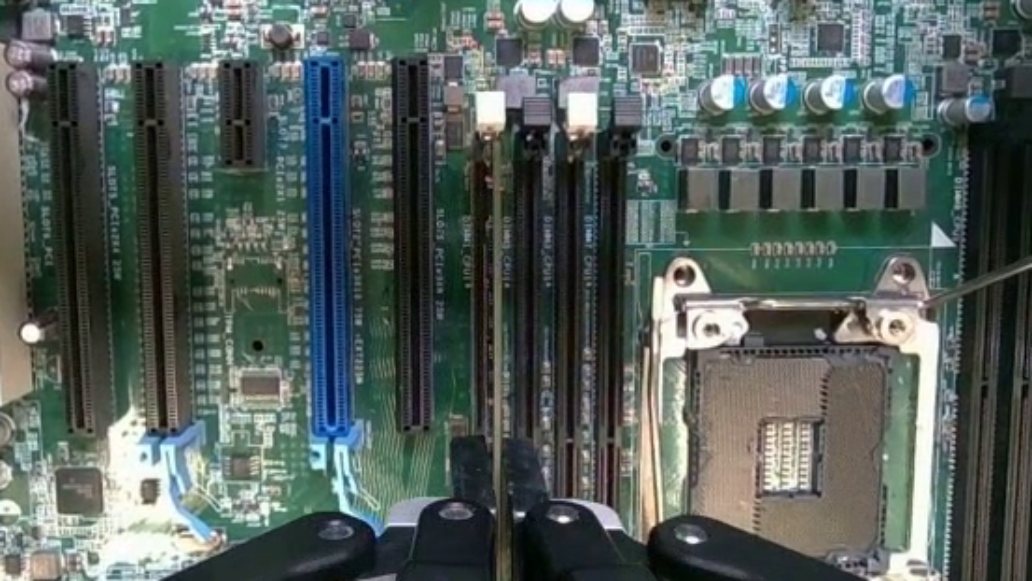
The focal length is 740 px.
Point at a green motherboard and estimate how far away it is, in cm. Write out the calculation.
Position in the image: (516, 256)
Endpoints: (24, 264), (965, 212)
Size in pixels = √((965 − 24)² + (264 − 212)²) = 942 px
Physical size ≈ 23.6 cm
Distance = focal length × physical size ÷ size in pixels = 740 × 23.6 ÷ 942 = 18.5 cm
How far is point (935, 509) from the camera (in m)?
0.190
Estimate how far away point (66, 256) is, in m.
0.174
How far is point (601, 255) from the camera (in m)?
0.181
